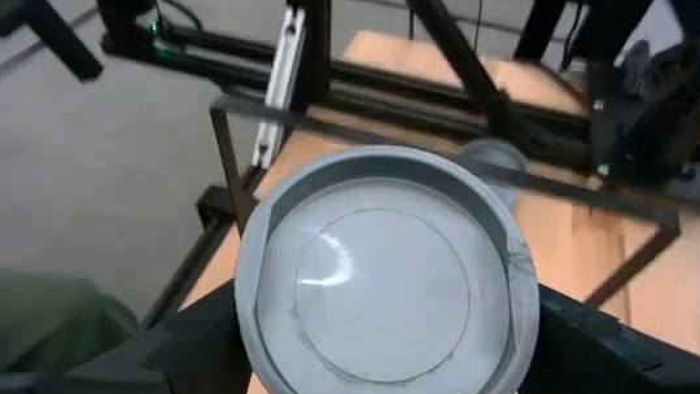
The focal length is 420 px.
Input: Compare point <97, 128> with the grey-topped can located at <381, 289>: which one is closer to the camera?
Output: the grey-topped can located at <381, 289>
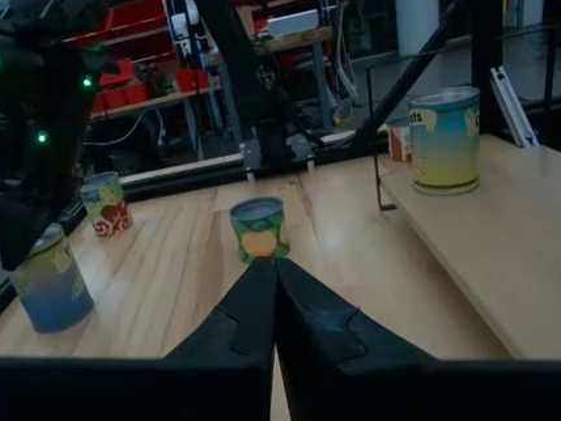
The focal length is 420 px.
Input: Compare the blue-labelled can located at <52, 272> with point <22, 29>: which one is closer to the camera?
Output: point <22, 29>
